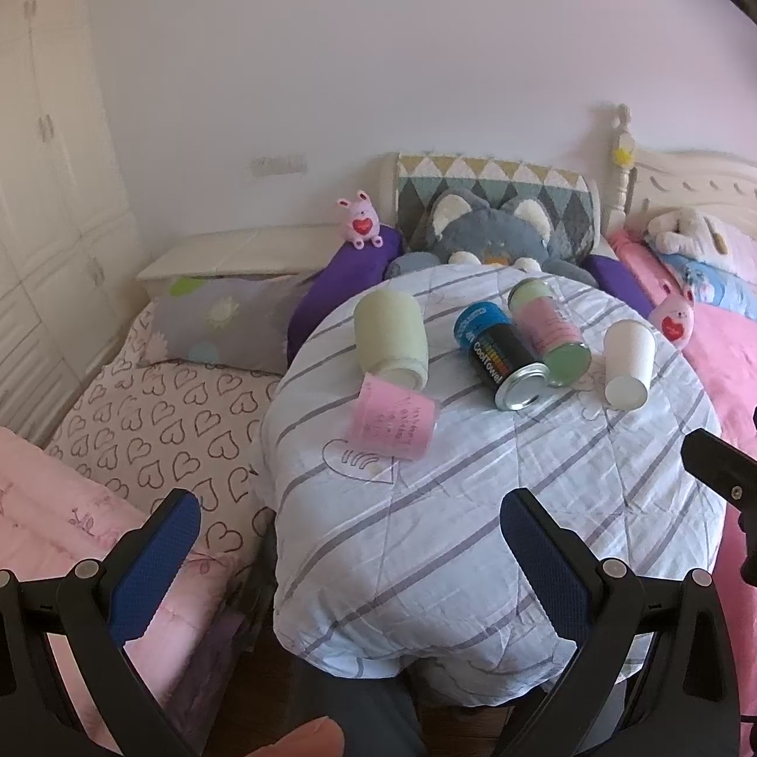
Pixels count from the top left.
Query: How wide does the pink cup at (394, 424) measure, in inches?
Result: Approximately 2.7 inches.
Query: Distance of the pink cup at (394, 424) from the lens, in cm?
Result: The depth is 28.8 centimeters.
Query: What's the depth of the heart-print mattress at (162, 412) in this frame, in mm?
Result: Depth: 1015 millimeters.
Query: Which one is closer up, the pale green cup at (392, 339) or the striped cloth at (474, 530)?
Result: That's the striped cloth.
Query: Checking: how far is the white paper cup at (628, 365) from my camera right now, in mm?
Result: About 298 millimeters from the camera.
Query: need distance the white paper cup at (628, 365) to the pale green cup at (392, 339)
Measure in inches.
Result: The distance is about 10.2 inches.
